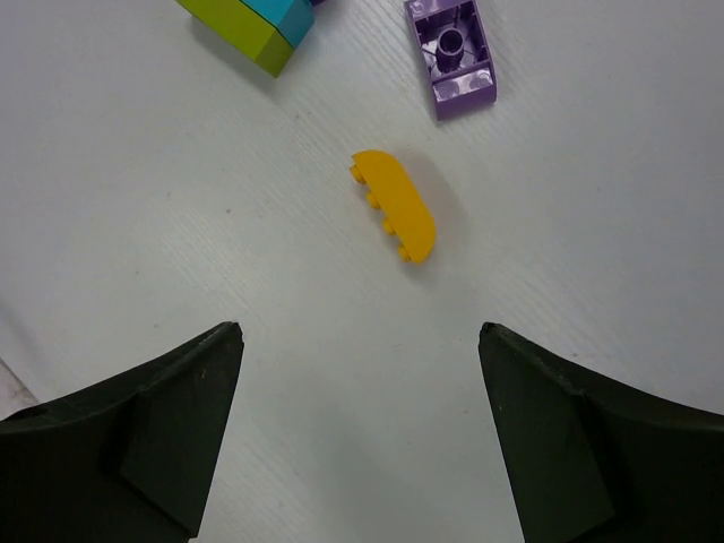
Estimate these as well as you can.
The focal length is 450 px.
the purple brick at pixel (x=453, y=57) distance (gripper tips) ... 0.15 metres.
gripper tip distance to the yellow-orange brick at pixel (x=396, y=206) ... 0.09 metres.
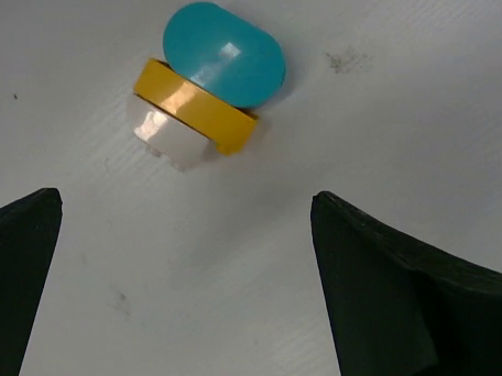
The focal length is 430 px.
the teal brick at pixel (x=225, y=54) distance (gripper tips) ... 0.09 metres.
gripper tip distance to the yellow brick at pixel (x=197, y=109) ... 0.07 metres.
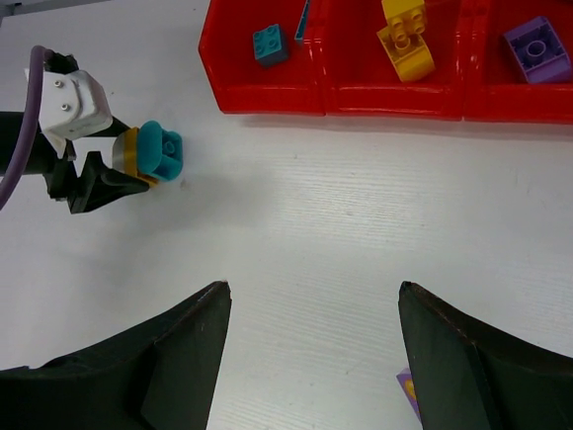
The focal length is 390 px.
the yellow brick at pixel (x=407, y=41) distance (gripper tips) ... 0.28 metres.
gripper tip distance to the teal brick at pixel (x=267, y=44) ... 0.34 metres.
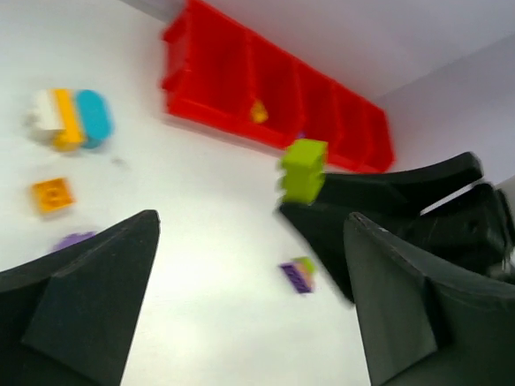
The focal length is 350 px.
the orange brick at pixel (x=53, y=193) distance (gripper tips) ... 0.29 metres.
